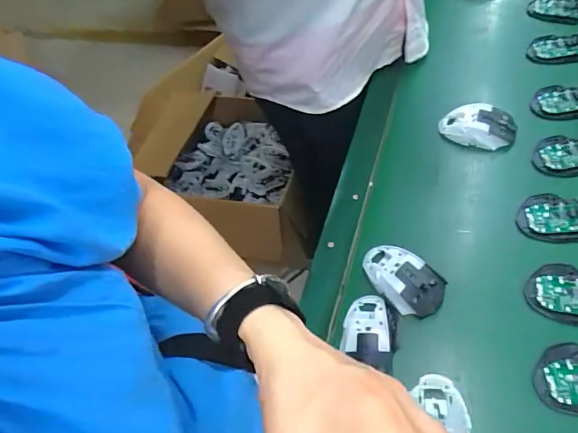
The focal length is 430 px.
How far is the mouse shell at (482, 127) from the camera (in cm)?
68.8
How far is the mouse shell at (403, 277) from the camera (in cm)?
55.9
